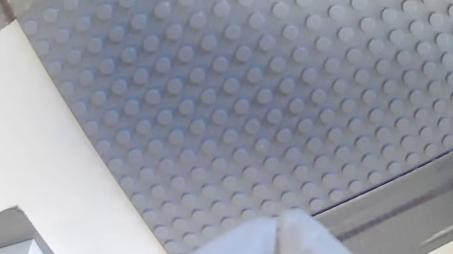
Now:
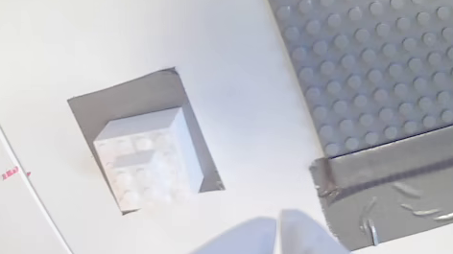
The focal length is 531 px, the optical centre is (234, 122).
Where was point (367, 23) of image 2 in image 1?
[189, 142]
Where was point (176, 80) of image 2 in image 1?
[22, 216]
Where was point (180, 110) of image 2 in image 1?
[33, 242]
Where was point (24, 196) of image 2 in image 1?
out of view
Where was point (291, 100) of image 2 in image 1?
[130, 222]
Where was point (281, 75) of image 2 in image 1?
[115, 202]
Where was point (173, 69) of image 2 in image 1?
[16, 207]
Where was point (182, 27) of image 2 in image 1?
[14, 170]
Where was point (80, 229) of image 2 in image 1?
out of view
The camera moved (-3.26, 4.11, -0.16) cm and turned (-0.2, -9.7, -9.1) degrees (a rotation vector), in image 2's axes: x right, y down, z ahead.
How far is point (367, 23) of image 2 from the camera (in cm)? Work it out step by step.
Same point in image 1: (189, 142)
Lens distortion: too large to triangulate
Estimated depth ≈ 17.8 cm
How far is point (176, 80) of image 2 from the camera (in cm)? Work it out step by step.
Same point in image 1: (22, 216)
Lens distortion: too large to triangulate
Estimated depth ≈ 19.9 cm
